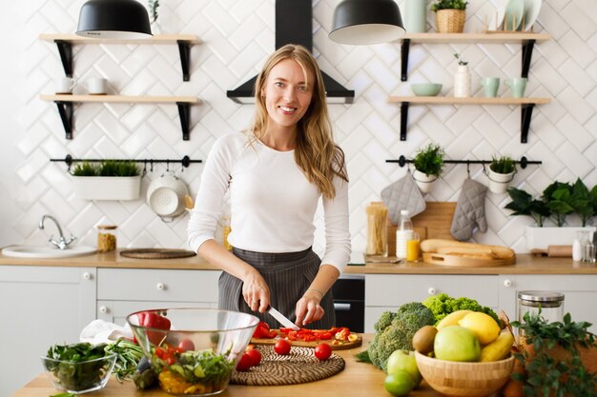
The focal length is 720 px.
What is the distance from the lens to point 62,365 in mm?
1490

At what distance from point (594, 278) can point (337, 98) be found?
1.56 metres

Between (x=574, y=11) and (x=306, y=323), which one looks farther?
(x=574, y=11)

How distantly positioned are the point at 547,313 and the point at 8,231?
3425 mm

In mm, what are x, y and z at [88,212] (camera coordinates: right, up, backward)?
(-1216, -83, -4176)

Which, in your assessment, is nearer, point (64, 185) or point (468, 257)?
point (468, 257)

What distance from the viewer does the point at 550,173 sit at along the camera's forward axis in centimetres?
405

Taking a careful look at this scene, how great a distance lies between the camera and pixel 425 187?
3.96m

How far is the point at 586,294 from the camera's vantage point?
11.4 ft

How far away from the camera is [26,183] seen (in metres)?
4.20

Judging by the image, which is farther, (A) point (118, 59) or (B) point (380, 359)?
(A) point (118, 59)

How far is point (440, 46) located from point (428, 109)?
0.36m

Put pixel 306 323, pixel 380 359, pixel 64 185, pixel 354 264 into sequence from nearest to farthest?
pixel 380 359, pixel 306 323, pixel 354 264, pixel 64 185

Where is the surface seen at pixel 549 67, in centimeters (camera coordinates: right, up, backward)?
(140, 73, -403)

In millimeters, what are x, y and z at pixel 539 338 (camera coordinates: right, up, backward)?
(492, -286, -1475)

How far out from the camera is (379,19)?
239 centimetres

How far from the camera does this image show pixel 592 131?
13.3 ft

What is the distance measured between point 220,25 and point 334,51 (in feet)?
2.17

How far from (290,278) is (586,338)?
3.64 ft

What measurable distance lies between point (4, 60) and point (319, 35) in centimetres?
184

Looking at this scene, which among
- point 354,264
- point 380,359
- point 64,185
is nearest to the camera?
point 380,359

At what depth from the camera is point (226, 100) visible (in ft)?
13.5

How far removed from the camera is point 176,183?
13.3 feet
